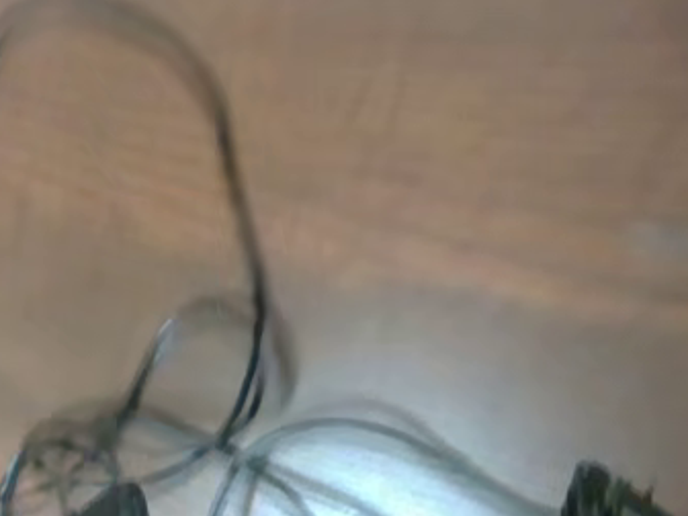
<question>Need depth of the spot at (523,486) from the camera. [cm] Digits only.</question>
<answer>33.3</answer>
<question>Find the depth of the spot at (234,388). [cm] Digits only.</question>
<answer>39.3</answer>
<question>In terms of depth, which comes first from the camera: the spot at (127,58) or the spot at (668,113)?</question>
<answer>spot at (668,113)</answer>
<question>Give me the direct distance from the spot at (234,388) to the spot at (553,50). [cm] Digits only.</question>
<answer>25.9</answer>
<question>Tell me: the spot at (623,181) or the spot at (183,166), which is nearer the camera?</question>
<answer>spot at (623,181)</answer>
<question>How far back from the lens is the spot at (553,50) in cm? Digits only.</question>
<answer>35.6</answer>
